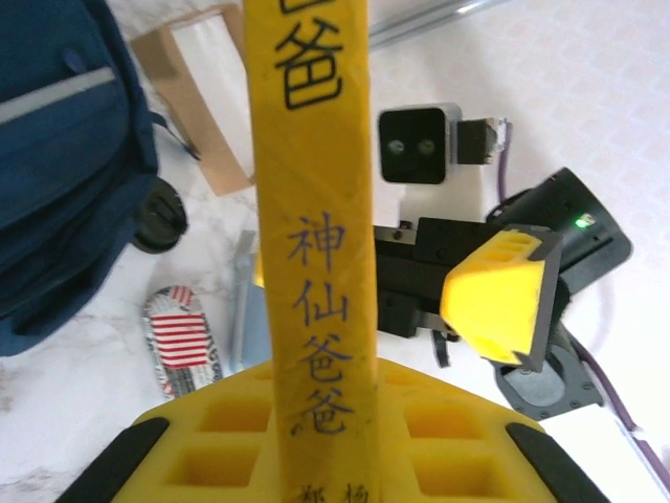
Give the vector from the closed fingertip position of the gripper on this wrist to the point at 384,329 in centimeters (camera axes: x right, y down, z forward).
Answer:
(2.8, 1.5, 13.6)

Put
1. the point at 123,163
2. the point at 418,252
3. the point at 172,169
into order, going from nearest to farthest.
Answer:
the point at 418,252 < the point at 123,163 < the point at 172,169

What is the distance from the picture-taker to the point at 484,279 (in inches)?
5.45

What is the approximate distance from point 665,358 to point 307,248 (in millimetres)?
723

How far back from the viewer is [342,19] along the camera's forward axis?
1.79 inches

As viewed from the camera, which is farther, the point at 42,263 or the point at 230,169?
the point at 230,169

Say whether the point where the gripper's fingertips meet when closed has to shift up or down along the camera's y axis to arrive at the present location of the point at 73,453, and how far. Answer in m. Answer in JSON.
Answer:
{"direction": "down", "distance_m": 0.131}

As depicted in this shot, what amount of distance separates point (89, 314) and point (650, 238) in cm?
72.4

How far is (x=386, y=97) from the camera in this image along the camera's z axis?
0.783 meters

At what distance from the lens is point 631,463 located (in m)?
0.308

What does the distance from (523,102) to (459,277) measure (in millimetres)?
664

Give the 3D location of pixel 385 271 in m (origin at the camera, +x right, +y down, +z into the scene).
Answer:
(0.030, 0.013, 0.238)

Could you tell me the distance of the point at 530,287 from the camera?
0.140 metres

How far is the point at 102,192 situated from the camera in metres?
0.317

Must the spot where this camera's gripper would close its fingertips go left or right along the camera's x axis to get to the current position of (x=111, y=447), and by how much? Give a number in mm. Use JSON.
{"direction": "left", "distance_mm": 33}

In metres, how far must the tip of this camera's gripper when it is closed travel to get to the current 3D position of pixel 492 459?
0.043

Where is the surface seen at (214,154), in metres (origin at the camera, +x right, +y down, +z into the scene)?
(-0.153, -0.122, 0.523)

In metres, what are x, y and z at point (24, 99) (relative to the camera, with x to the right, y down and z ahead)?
(-0.205, -0.100, 0.269)

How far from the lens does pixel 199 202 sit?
52.9 cm

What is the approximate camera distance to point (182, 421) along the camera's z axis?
2.54 inches

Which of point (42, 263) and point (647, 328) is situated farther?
point (647, 328)

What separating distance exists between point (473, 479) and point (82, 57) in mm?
381

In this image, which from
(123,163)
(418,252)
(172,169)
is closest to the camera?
(418,252)

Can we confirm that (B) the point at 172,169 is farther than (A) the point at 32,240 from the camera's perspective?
Yes

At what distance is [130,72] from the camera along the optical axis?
0.366 metres

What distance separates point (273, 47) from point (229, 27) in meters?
0.681

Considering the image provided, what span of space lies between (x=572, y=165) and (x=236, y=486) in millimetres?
726
